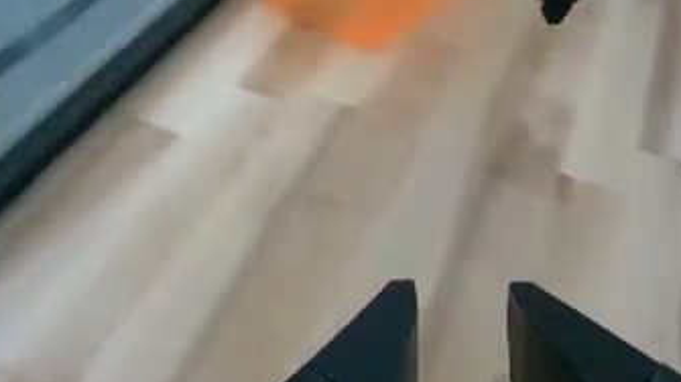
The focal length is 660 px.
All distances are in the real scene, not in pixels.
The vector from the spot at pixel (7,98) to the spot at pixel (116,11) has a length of 41.6 cm.
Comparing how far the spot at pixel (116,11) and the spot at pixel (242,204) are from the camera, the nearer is the spot at pixel (242,204).
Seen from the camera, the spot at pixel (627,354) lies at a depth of 7.5 cm.
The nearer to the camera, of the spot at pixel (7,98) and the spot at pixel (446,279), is the spot at pixel (446,279).
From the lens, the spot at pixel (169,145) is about 40.7 cm away.
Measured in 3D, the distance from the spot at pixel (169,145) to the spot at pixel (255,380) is 16.4 cm.
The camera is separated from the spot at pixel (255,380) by 30.9 cm.
